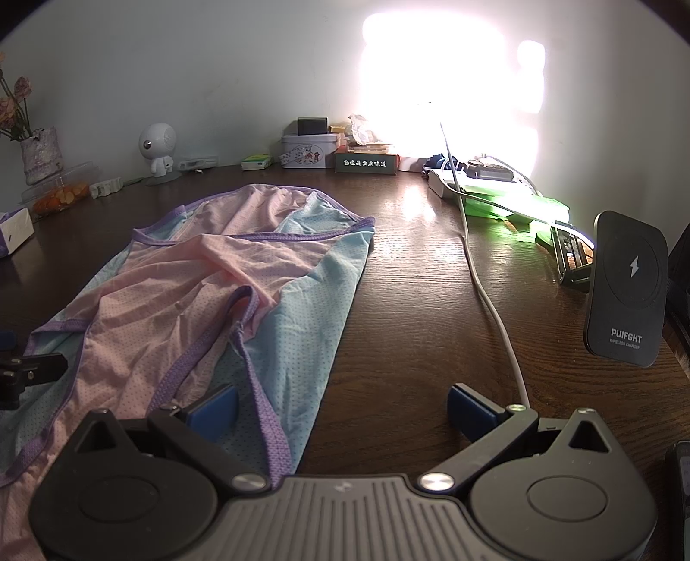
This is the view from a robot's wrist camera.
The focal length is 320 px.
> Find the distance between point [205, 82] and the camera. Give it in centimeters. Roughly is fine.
51 centimeters
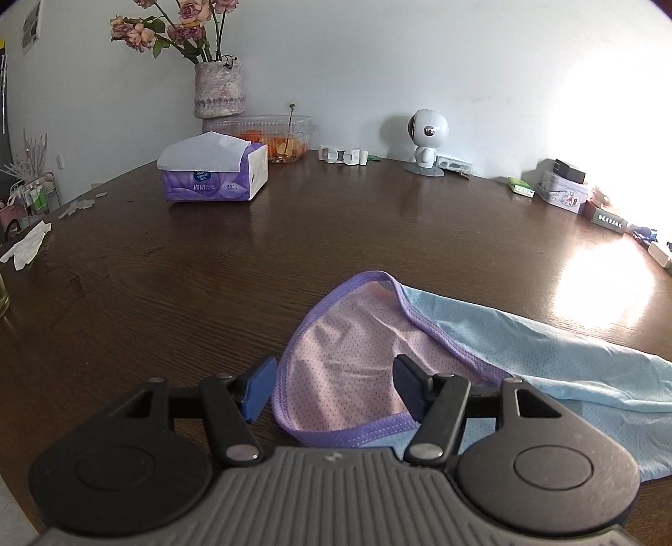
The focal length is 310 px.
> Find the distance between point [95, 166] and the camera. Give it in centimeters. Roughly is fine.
104 centimeters
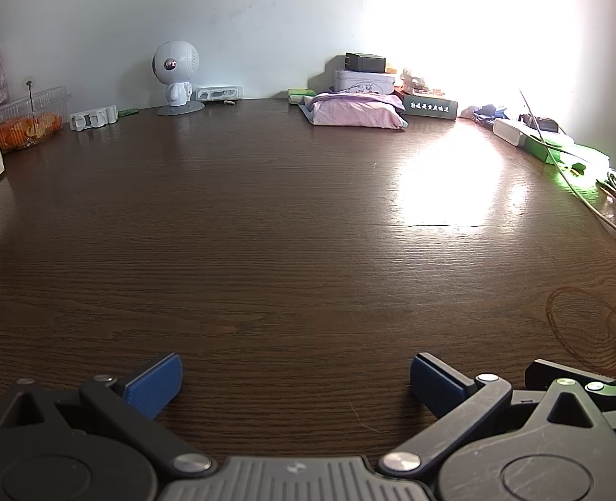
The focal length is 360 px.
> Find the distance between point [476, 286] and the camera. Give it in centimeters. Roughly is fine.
21 centimeters
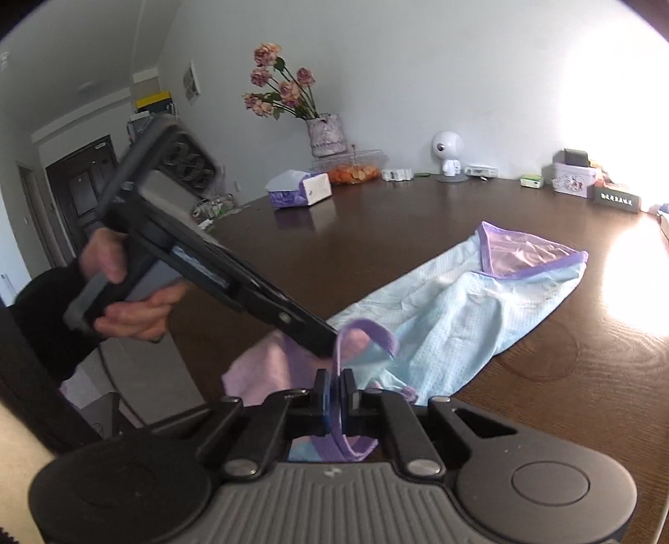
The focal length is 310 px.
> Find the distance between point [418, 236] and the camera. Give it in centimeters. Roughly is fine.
44 centimeters
